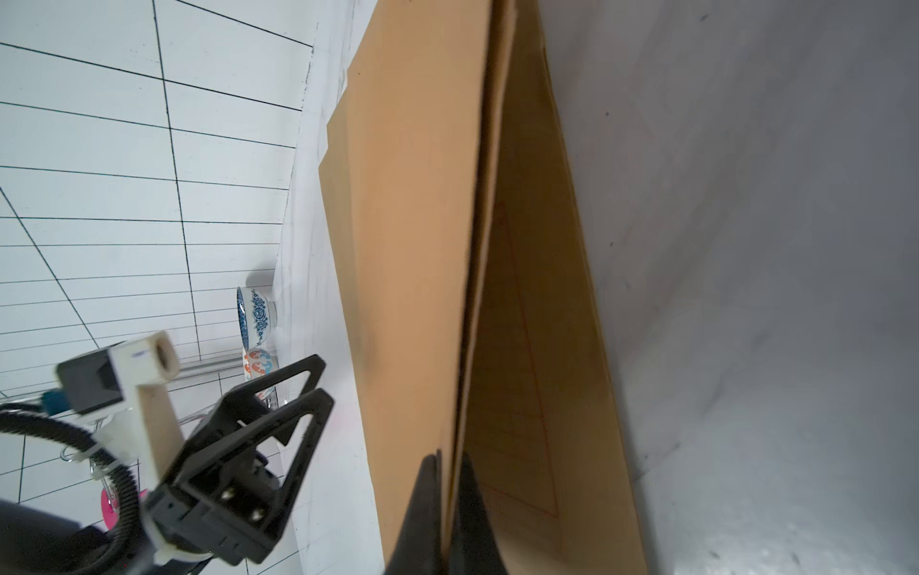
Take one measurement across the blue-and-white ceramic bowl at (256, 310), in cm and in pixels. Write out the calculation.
True span ≈ 10.3 cm
Edge pixels: (254, 289), (261, 344)
Span in pixels = √((261 - 254)² + (344 - 289)²) = 55 px
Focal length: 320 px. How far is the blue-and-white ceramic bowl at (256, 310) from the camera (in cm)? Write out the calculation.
Distance = focal length · true span / span in pixels = 320 · 10.3 / 55 = 59.9 cm
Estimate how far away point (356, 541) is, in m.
0.385
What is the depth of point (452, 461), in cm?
7.7
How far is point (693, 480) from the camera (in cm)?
10.6
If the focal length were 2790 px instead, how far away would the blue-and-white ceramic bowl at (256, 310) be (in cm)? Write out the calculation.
Distance = focal length · true span / span in pixels = 2790 · 10.3 / 55 = 522.5 cm
